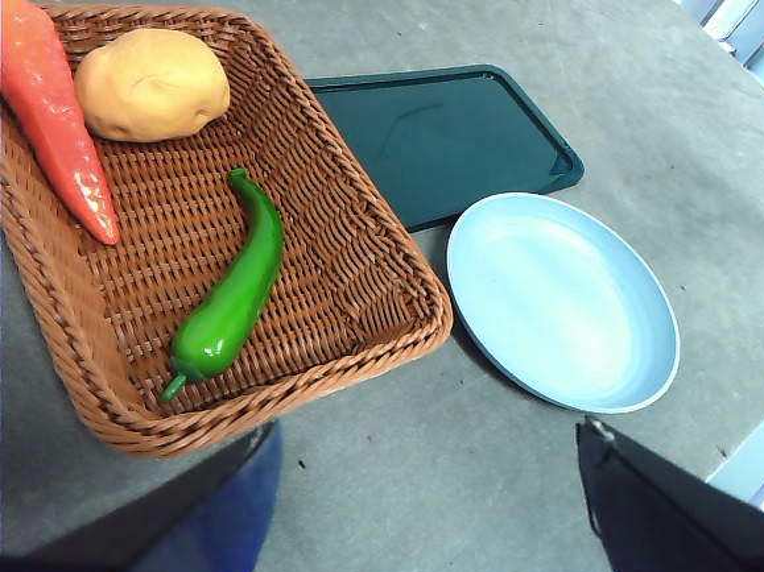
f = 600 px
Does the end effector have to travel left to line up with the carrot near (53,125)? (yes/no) yes
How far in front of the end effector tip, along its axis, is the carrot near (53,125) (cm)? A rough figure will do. 23 centimetres
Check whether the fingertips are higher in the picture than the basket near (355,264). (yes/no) no
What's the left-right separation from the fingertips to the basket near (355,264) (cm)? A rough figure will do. 5 centimetres left
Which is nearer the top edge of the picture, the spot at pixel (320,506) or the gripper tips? the gripper tips
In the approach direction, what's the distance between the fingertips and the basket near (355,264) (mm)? 254 millimetres
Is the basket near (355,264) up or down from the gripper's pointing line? down
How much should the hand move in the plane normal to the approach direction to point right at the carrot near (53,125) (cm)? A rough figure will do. 20 centimetres left and 5 centimetres up
